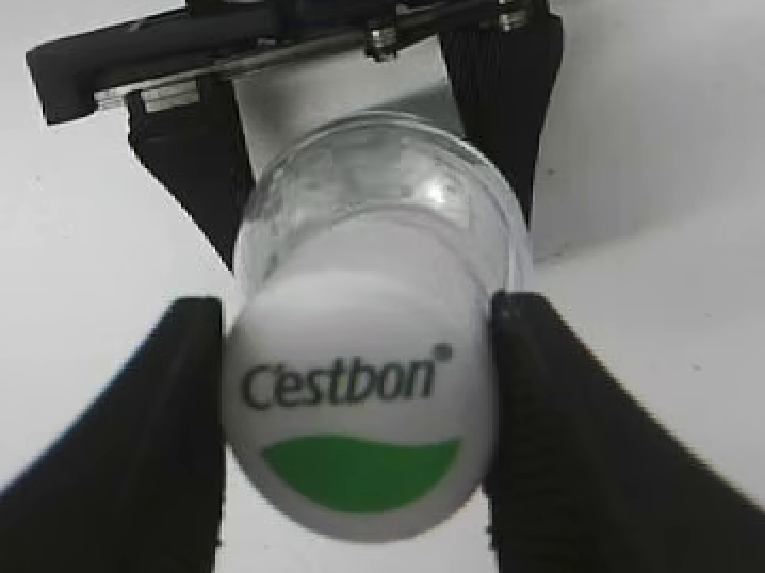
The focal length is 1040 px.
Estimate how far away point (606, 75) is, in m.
0.30
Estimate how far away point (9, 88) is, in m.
0.31
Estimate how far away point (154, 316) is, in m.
0.32
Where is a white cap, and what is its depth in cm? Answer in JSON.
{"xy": [361, 418], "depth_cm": 10.7}
